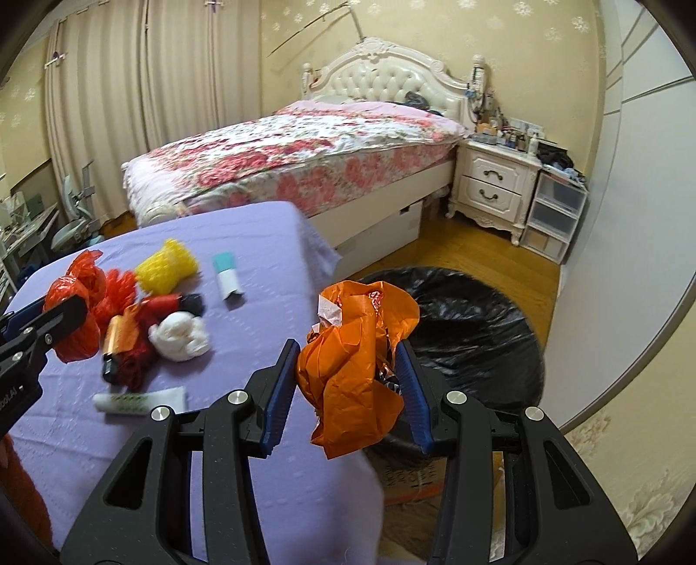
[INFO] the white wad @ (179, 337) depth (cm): 17
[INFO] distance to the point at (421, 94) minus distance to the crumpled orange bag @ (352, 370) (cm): 156
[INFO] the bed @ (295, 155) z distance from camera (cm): 74
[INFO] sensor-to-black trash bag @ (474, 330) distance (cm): 35
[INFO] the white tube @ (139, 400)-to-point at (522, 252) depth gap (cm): 128
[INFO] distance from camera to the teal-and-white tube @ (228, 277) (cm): 25
